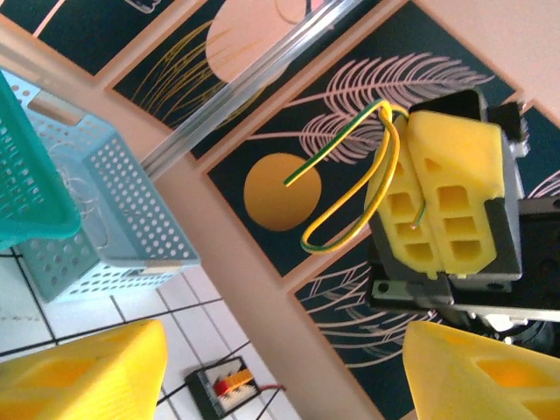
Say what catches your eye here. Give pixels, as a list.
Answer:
- yellow cable (306,238)

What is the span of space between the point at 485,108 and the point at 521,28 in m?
0.693

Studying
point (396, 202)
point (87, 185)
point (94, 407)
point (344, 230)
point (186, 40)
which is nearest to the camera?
point (94, 407)

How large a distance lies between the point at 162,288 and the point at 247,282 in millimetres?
254

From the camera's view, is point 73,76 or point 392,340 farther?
point 392,340

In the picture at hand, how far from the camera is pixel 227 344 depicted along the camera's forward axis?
595mm

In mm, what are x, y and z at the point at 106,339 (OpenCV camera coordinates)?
(-40, 29, 79)

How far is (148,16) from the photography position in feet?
1.829

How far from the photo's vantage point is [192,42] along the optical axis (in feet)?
2.135

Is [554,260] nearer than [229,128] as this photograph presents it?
Yes

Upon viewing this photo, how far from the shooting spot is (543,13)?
68.8cm

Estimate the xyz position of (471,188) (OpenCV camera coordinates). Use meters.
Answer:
(0.065, -0.008, 0.116)

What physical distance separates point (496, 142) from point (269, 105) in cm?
73.6

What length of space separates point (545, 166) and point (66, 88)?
871 millimetres

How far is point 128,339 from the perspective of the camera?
78mm

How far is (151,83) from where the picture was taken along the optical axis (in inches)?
26.43

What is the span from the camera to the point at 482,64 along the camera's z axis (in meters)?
0.704

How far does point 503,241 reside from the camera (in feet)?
0.397
